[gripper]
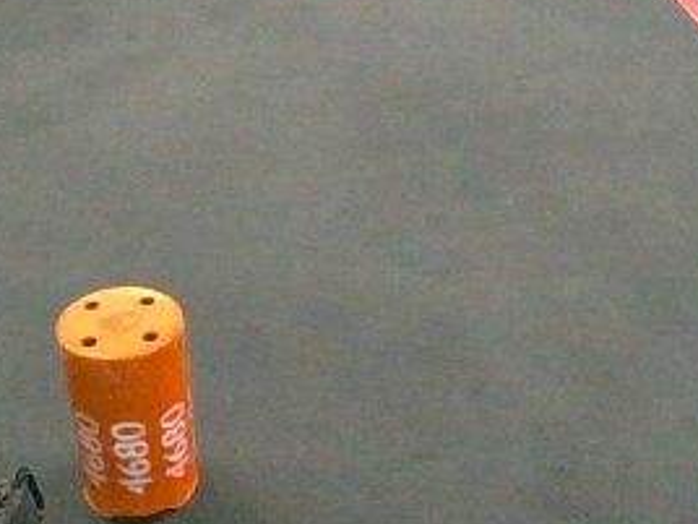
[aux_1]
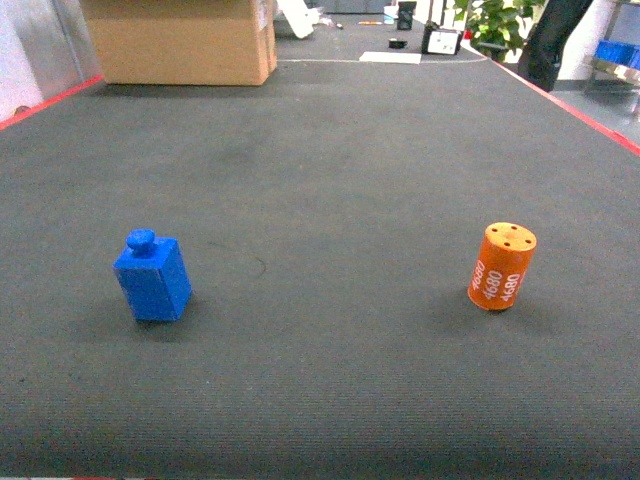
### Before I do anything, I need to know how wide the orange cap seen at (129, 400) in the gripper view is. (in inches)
1.7

